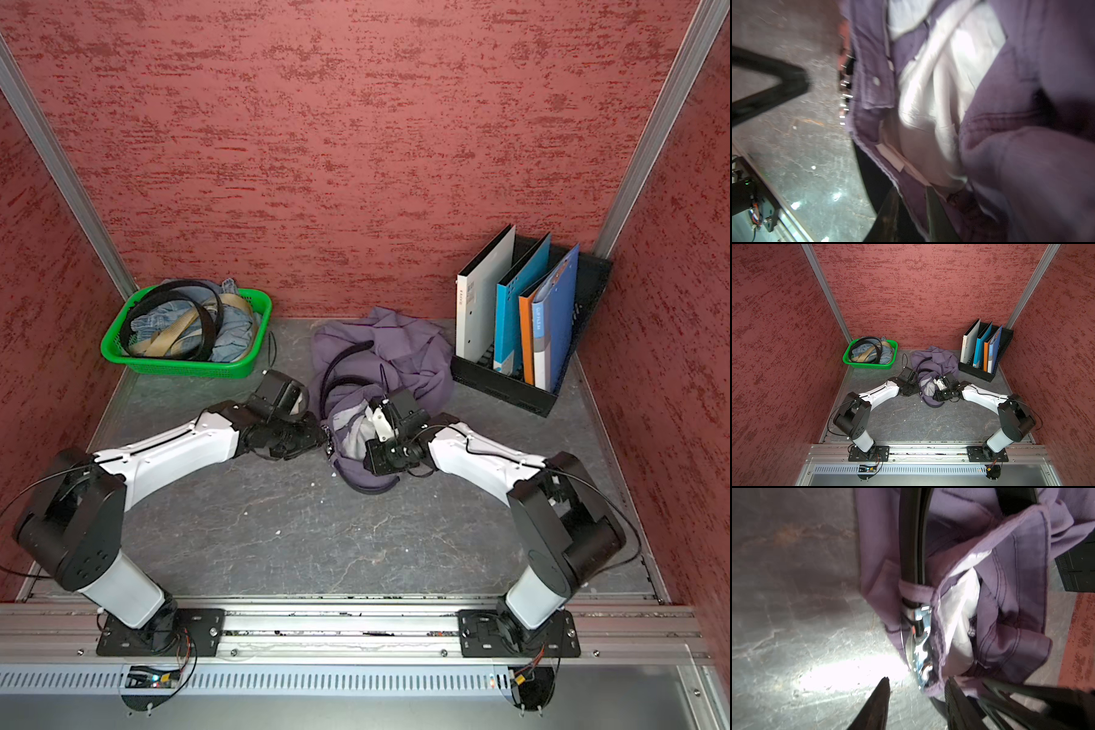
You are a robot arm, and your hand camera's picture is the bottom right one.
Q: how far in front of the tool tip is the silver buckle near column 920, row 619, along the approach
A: 0.031 meters
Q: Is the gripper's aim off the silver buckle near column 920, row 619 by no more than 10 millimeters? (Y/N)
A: N
